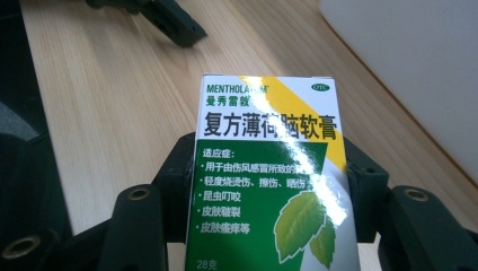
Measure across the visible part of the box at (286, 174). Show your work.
Real size: about 4.6 cm
Edge pixels: (194, 172), (345, 176)
Size in the image = sqrt((345 - 194)^2 + (176 - 172)^2) = 151 px
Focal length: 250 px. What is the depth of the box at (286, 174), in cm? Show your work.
Depth = focal length * real size / size in the image = 250 * 4.6 / 151 = 7.6 cm
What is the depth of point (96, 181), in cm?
15.0
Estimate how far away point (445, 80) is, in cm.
13.8
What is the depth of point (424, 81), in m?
0.15
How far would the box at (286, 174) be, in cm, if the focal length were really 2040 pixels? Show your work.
Depth = focal length * real size / size in the image = 2040 * 4.6 / 151 = 62.1 cm
